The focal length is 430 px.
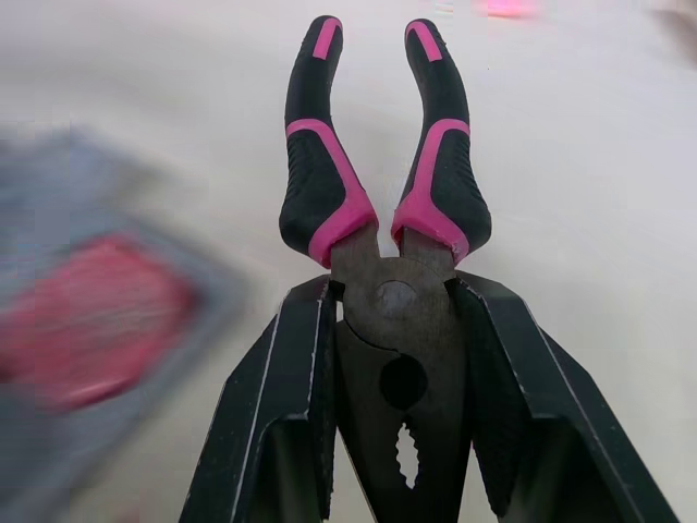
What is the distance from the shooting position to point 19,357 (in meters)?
0.14

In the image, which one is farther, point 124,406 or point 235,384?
point 124,406

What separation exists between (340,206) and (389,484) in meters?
0.06

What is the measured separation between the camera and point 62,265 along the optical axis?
0.17 meters

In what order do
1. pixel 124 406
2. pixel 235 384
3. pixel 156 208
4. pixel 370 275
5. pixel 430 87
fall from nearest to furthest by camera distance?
pixel 235 384 → pixel 370 275 → pixel 430 87 → pixel 124 406 → pixel 156 208

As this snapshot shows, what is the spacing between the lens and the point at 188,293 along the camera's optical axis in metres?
0.17

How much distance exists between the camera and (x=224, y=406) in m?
0.06

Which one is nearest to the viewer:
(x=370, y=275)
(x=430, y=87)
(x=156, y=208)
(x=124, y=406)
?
(x=370, y=275)

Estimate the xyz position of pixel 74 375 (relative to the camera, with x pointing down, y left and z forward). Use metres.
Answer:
(0.039, 0.091, 0.140)

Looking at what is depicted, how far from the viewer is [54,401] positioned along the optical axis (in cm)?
13.7

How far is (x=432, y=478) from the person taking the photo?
0.07 metres

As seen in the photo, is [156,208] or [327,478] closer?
[327,478]

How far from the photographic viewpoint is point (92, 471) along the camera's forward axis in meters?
0.12

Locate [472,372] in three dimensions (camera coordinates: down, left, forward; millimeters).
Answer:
(20, -22, 75)

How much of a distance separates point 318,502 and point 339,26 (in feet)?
0.43

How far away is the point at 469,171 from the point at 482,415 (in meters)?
0.06

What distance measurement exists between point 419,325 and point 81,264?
151 mm

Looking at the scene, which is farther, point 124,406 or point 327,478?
point 124,406

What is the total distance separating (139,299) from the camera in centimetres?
16.1

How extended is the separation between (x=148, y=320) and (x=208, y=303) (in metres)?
0.02

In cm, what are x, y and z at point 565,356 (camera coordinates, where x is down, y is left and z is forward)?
(1.5, -3.2, 6.3)

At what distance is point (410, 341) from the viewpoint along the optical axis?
78mm

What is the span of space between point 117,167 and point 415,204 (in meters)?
0.18
